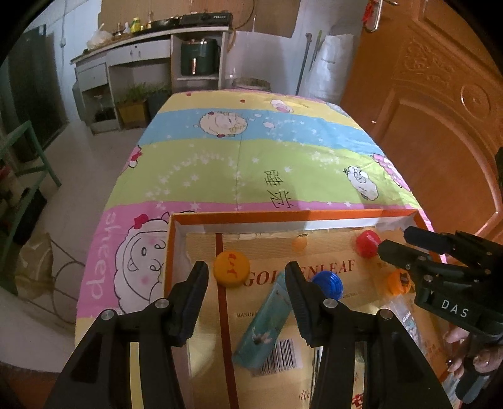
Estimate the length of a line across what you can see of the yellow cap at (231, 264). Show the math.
Actual size ~ 2.9 cm
Endpoints: (231, 251), (231, 287)
Size in pixels = 287 - 251 = 36 px
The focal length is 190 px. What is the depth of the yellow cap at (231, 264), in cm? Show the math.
Distance = focal length * actual size / size in pixels = 190 * 2.9 / 36 = 15.3 cm
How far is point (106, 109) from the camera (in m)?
1.098
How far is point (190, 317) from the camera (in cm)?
7.7
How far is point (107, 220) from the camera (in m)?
0.176
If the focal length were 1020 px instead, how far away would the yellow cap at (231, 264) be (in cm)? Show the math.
Distance = focal length * actual size / size in pixels = 1020 * 2.9 / 36 = 82.2 cm
